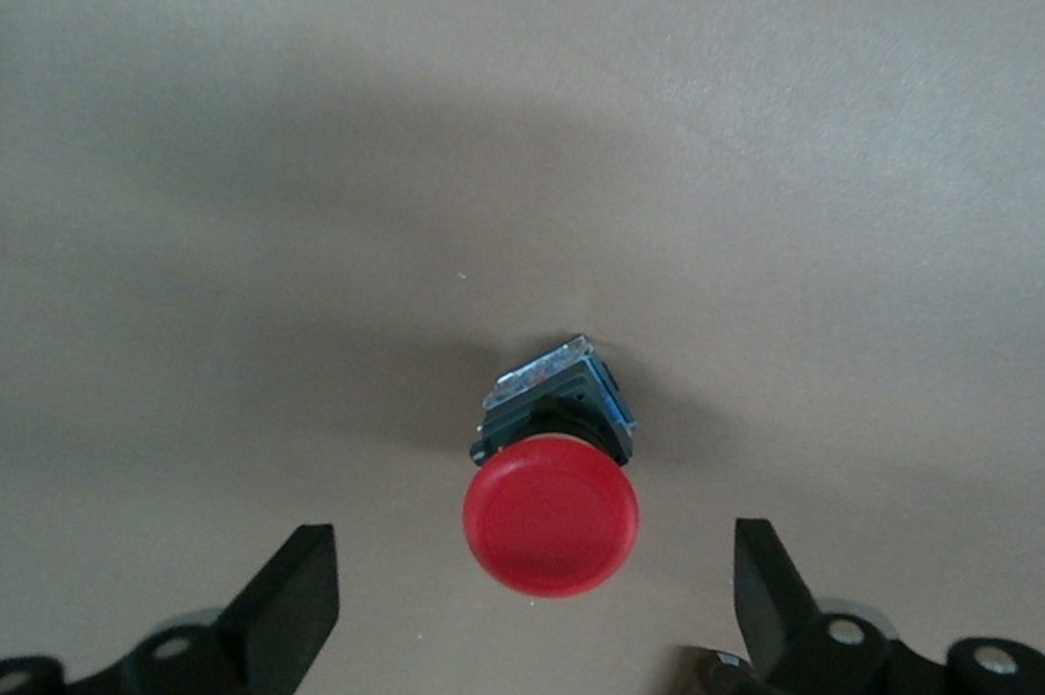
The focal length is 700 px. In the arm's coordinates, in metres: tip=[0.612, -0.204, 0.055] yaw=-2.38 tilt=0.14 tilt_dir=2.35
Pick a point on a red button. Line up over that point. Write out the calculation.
Red button: at (550, 506)
Going straight down, the gripper lands at: (538, 539)
Error right in the picture ≈ 0.004 m
Error up in the picture ≈ 0.016 m
Picture right, in the arm's axes = (cos(yaw), sin(yaw)) = (cos(-2.38), sin(-2.38)) = (-0.724, -0.690)
Picture up, in the arm's axes = (-sin(yaw), cos(yaw)) = (0.690, -0.724)
Move = error right × picture right + error up × picture up = 0.004 × (-0.724, -0.690) + 0.016 × (0.690, -0.724) = (0.008, -0.014) m
Target = tip + move = (0.612, -0.204) + (0.008, -0.014) = (0.620, -0.218) m
Length of the move = √(0.008² + (-0.014)²) = 0.016 m
Already lined up (within 0.02 m)? 0.016 < 0.02, so yes
